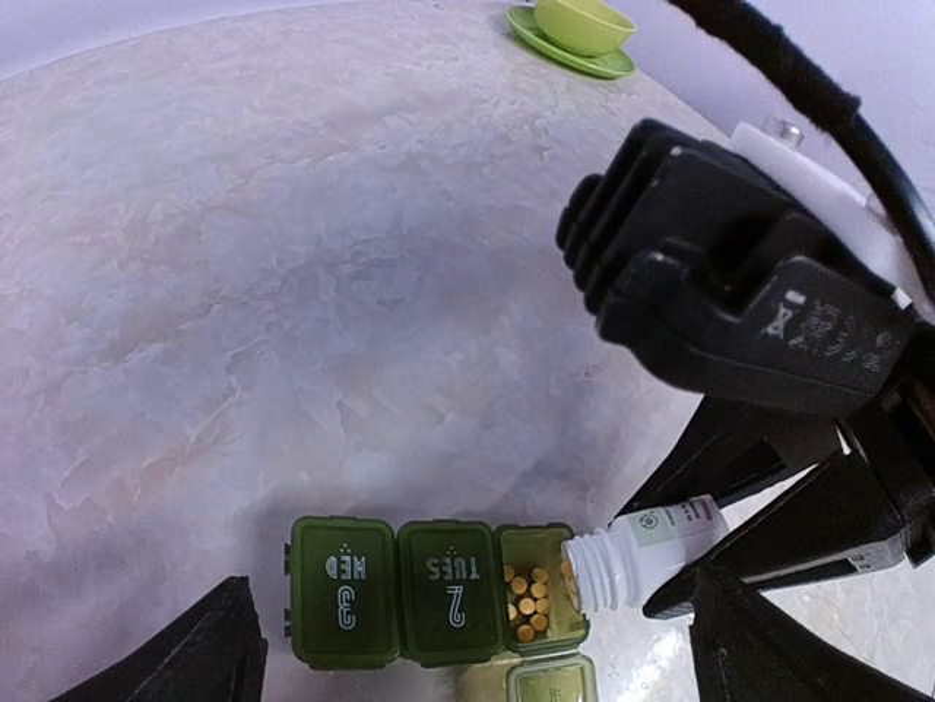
the white bottle at (621, 563) forward separation from the fingertips along the gripper's axis ... 2.7 centimeters
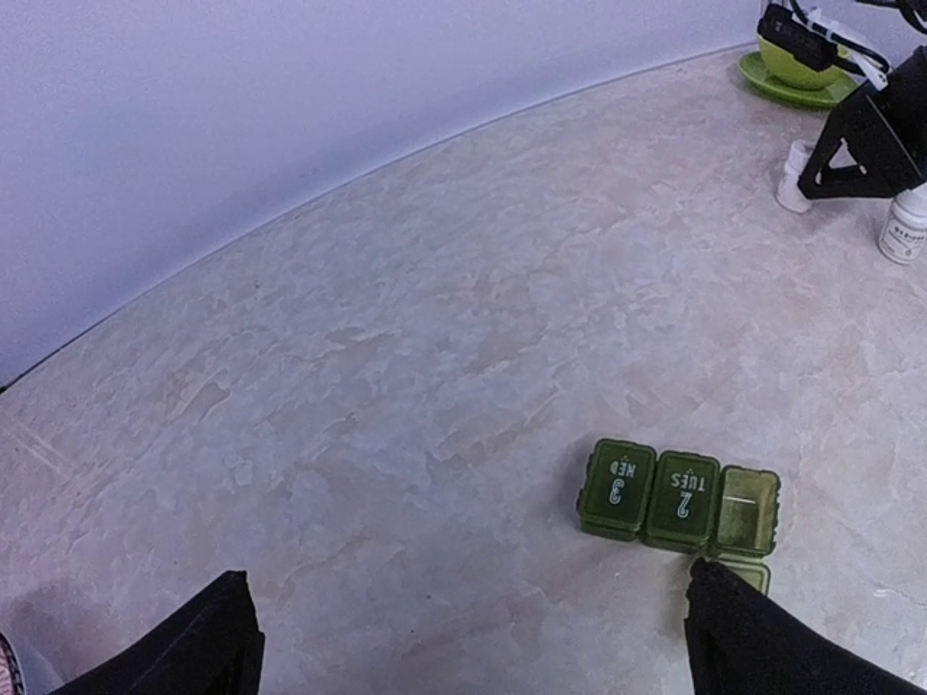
the small white bottle at (903, 238) forward separation from the fingertips along the gripper's axis ... 19.8 centimeters
